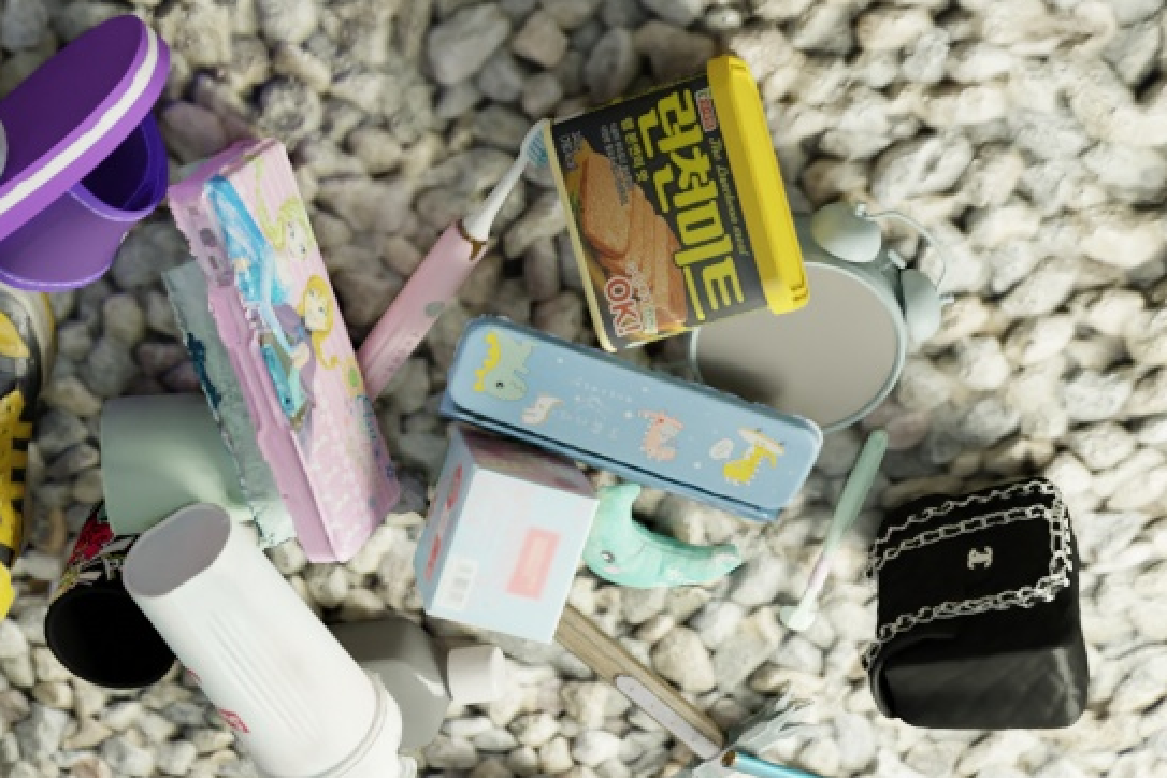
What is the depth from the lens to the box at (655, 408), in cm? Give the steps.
Edges: (452, 359), (808, 478)
True size across the line of sight ≈ 21.2 cm
Apparent size = √((808 − 452)² + (478 − 359)²) = 375 px
Focal length ≈ 1970 px
Depth = focal length × true size / apparent size = 1970 × 21.2 / 375 = 111.4 cm
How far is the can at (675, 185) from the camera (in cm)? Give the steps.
Edges: (719, 55), (790, 312)
True size across the line of sight ≈ 13.8 cm
Apparent size = √((790 − 719)² + (312 − 55)²) = 267 px
Depth = focal length × true size / apparent size = 1970 × 13.8 / 267 = 101.8 cm
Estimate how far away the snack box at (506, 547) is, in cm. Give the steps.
Edges: (530, 447), (477, 631)
True size across the line of sight ≈ 11.1 cm
Apparent size = √((530 − 477)² + (631 − 447)²) = 191 px
Depth = focal length × true size / apparent size = 1970 × 11.1 / 191 = 114.5 cm
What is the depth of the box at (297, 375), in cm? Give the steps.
Edges: (214, 156), (359, 552)
True size across the line of sight ≈ 23.4 cm
Apparent size = √((359 − 214)² + (552 − 156)²) = 422 px
Depth = focal length × true size / apparent size = 1970 × 23.4 / 422 = 109.2 cm
